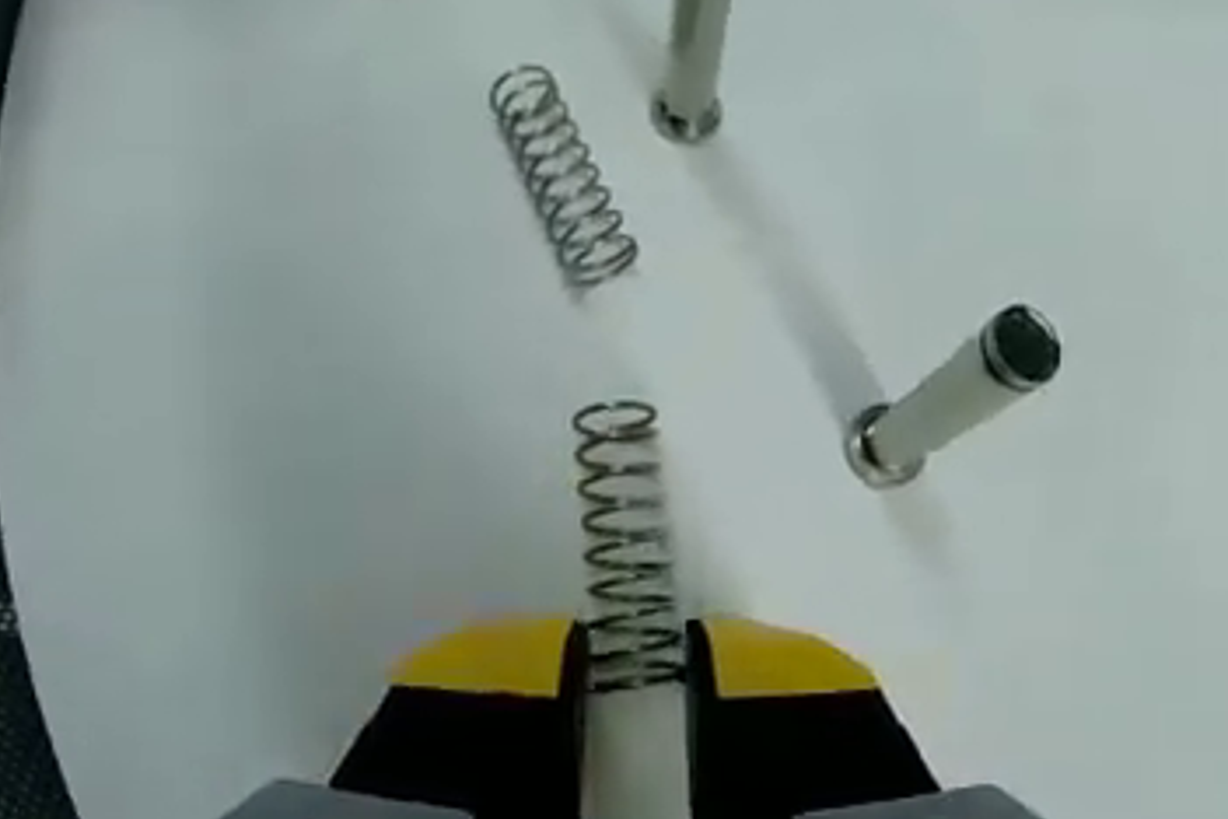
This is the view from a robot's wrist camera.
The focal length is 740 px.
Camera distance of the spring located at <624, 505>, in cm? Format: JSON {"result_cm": 13.4}
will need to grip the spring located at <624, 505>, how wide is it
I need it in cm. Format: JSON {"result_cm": 1.6}
